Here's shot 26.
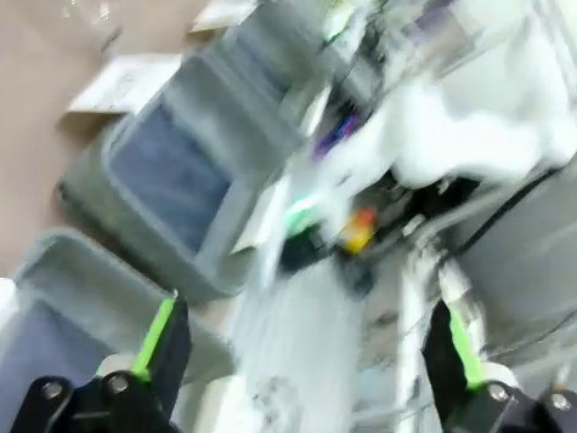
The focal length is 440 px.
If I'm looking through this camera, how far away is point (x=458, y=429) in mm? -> 82
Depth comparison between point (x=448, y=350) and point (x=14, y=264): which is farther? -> point (x=14, y=264)
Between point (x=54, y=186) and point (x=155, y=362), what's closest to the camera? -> point (x=155, y=362)
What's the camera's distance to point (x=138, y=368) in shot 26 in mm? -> 106
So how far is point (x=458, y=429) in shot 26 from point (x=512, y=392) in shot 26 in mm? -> 23
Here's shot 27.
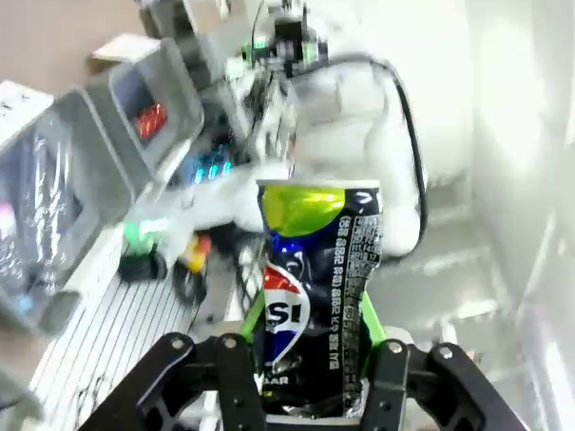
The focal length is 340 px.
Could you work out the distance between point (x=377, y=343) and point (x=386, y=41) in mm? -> 2753
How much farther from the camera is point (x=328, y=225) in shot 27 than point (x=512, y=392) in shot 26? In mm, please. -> 26
